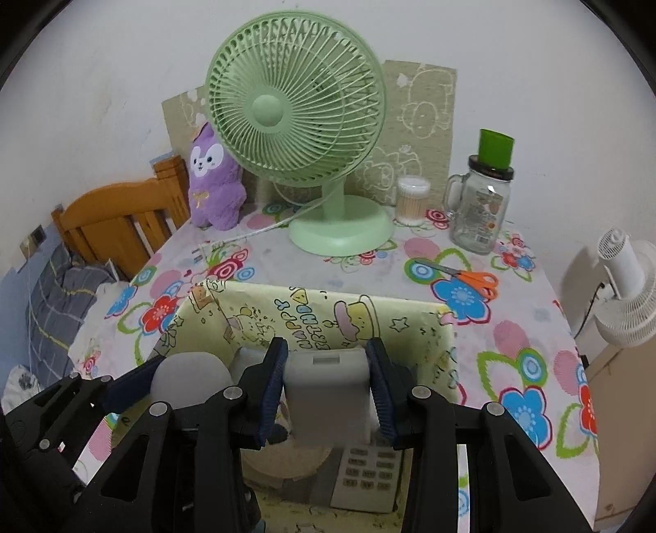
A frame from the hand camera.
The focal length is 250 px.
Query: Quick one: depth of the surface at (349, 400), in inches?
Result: 4.3 inches
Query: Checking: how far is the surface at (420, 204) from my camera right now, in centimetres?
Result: 37.7 centimetres
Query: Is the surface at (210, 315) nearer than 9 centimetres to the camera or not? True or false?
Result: false
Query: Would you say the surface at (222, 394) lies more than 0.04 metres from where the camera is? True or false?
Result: true
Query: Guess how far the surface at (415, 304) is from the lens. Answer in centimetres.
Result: 16.0 centimetres
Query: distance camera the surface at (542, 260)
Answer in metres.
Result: 0.465 metres
